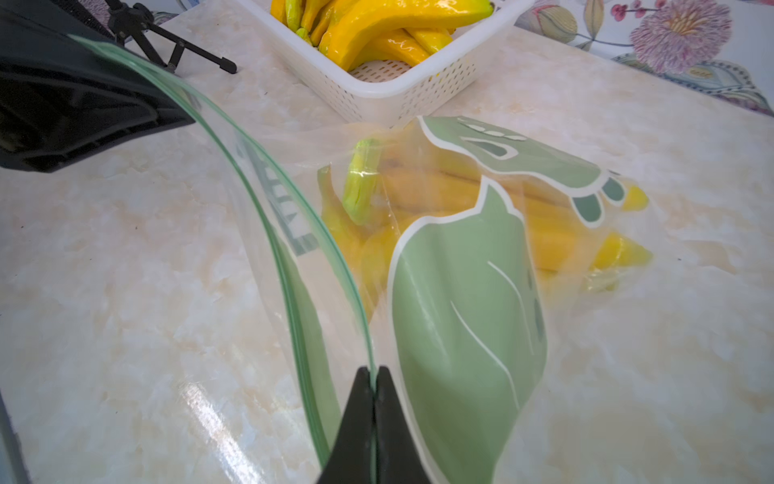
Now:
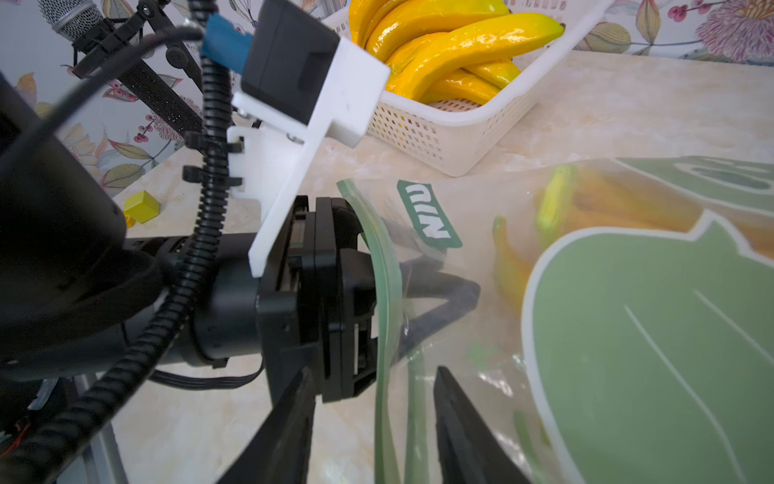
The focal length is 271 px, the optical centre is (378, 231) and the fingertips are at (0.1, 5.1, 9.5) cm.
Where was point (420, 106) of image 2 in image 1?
[334, 68]
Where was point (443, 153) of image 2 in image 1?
[365, 121]
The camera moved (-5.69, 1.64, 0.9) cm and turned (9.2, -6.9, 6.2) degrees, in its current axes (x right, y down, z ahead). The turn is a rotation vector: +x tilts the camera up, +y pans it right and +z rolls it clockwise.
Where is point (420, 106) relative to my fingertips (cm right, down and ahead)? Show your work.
Same point in image 1: (334, 68)
Lens distortion: small
Without the rotation = (334, 68) rotated by (-9.2, 6.9, -6.2) degrees = (356, 128)
Parallax in x = 356 - 420 = -64 px
Pixels from centre = 356 - 378 = -22 px
Depth = (focal length × move right - pixels from centre × move ahead) / parallax = (271 × (-5.69) - (-22) × 0.9) / (-64) = (-1541.99 - (-19.8)) / (-64) = -1522.19 / (-64) = 23.8 cm
Right of the camera ≈ 3.8 cm
Down from the camera ≈ -10.3 cm
Offset = (right, down, depth) - fingertips = (3.8, -10.3, 23.8) - (0.1, 5.1, 9.5) = (3.7, -15.4, 14.3) cm
If I closed now, would that point be between the fingertips? no
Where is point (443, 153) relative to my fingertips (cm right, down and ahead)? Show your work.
Same point in image 1: (365, 121)
Lens distortion: small
Without the rotation = (365, 121) rotated by (-9.2, 6.9, -6.2) degrees = (389, 169)
Parallax in x = 389 - 443 = -54 px
Pixels from centre = 389 - 378 = 11 px
Depth = (focal length × move right - pixels from centre × move ahead) / parallax = (271 × (-5.69) - 11 × 0.9) / (-54) = (-1541.99 - 9.9) / (-54) = -1551.89 / (-54) = 28.7 cm
Right of the camera ≈ 7.0 cm
Down from the camera ≈ -7.7 cm
Offset = (right, down, depth) - fingertips = (7.0, -7.7, 28.7) - (0.1, 5.1, 9.5) = (6.9, -12.8, 19.2) cm
If I closed now, would that point be between the fingertips? no
